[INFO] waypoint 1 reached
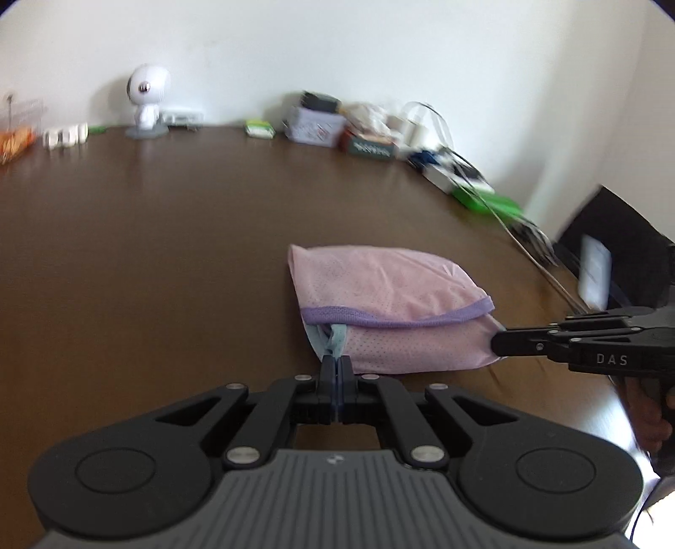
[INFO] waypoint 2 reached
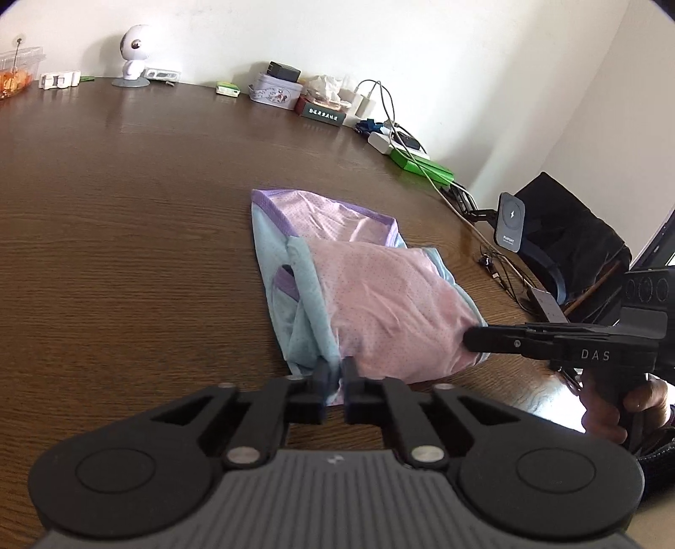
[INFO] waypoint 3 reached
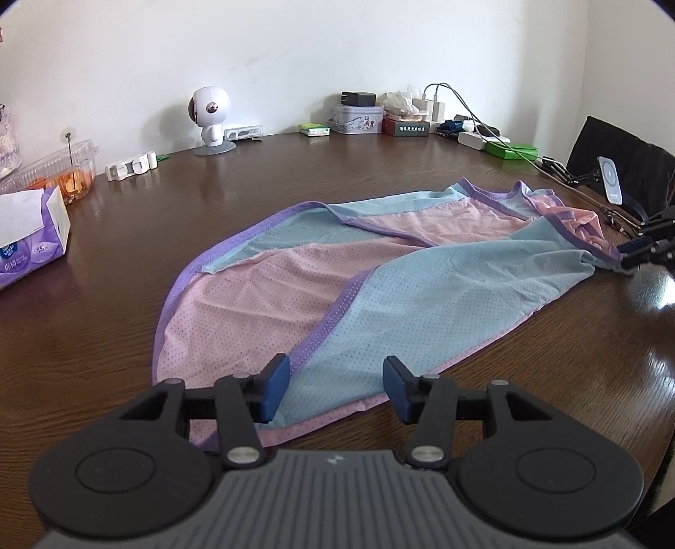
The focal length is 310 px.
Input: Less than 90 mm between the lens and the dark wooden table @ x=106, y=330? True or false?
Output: false
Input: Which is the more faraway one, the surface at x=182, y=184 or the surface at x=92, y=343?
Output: The surface at x=182, y=184 is further.
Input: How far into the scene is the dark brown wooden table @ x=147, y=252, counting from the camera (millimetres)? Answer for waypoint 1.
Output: The dark brown wooden table @ x=147, y=252 sits about 231 mm away.
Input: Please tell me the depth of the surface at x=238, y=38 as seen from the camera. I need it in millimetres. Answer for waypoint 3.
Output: Looks like 489 mm.
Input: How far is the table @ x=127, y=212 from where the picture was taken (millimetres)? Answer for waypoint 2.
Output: Close to 211 mm.
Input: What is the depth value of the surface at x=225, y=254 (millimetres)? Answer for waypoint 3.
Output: Estimated at 252 mm.
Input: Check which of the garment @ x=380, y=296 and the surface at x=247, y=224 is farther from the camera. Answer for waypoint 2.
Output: I think the surface at x=247, y=224.
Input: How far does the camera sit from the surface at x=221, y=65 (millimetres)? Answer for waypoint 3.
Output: 513 mm from the camera.
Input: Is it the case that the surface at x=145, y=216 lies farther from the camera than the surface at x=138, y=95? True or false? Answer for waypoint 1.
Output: false
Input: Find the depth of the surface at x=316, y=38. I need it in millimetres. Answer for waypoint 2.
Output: Its depth is about 585 mm.
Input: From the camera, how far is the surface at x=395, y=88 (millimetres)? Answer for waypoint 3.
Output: Depth: 696 mm.
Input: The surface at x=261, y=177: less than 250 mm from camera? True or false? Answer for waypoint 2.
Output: false
